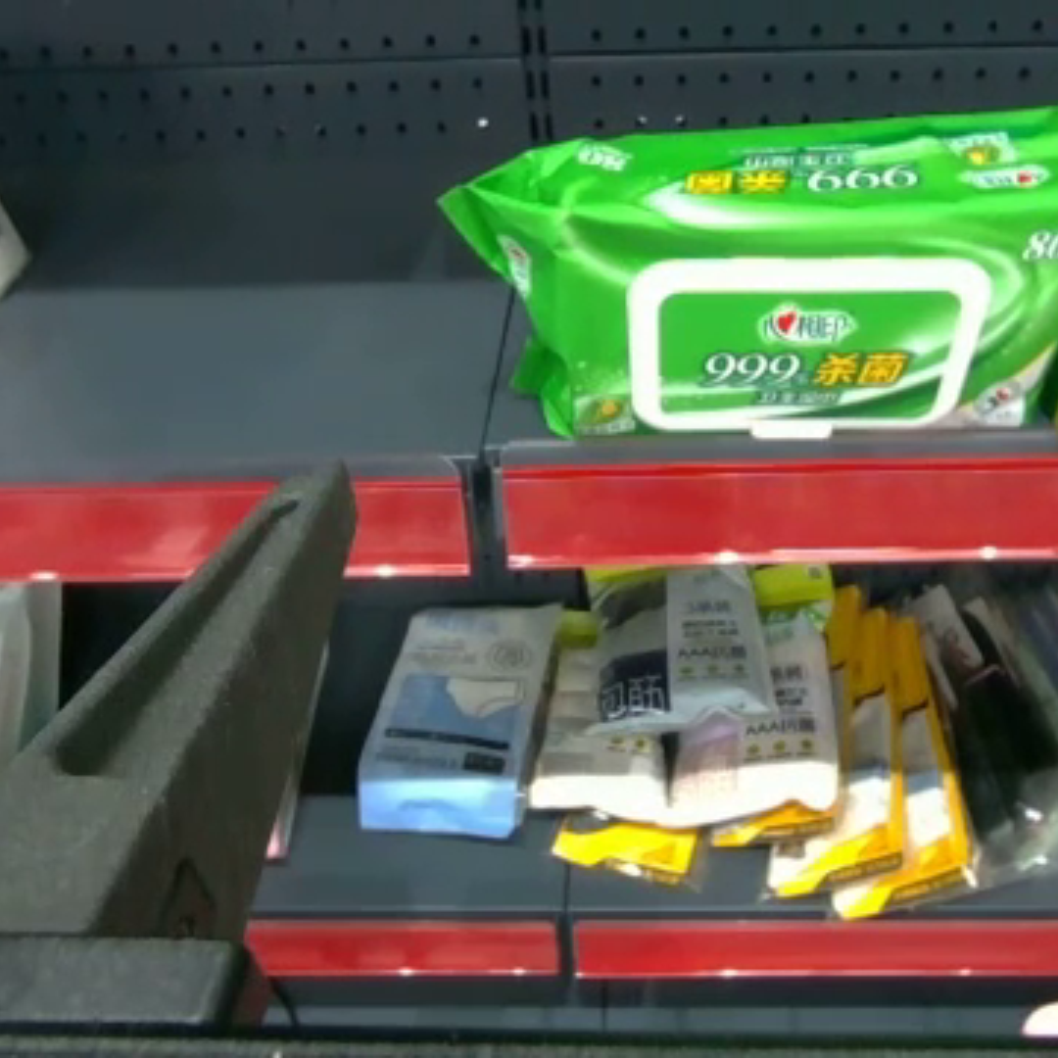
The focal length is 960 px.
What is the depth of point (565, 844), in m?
0.734
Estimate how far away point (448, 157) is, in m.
0.585
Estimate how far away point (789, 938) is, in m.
0.728
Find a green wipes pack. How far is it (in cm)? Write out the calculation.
Pixel: (797, 280)
Opposite edges: (796, 128), (817, 432)
Size in pixels = √((817 − 796)² + (432 − 128)²) = 305 px
Physical size ≈ 11.1 cm
Depth = focal length × physical size ÷ size in pixels = 960 × 11.1 ÷ 305 = 34.9 cm
